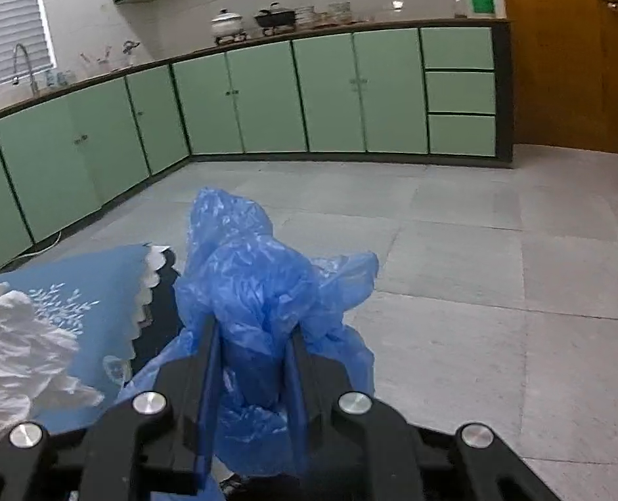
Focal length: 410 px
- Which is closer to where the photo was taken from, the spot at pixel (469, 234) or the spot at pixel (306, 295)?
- The spot at pixel (306, 295)
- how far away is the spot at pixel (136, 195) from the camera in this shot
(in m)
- Approx. 2.28 m
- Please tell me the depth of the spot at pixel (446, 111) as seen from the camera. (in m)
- Approx. 1.89 m
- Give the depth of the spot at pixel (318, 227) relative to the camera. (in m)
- Approx. 1.62 m
